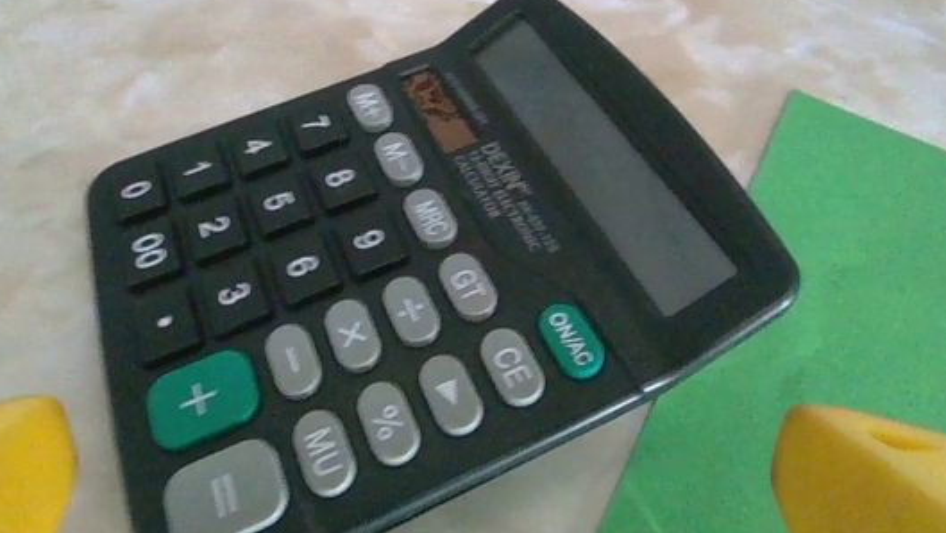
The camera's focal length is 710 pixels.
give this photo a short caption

desk calculator seen from above

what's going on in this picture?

a black calculator with grey and green buttons lies on a pale mottled surface, partly over a flat green sheet, with yellow gripper tips at the bottom corners.

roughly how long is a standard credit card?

a standard credit card is about 8.6 centimetres long.

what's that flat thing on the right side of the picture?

it's a flat green sheet that looks like paper or card.

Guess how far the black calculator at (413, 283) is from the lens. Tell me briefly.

Its depth is about 6.3 inches.

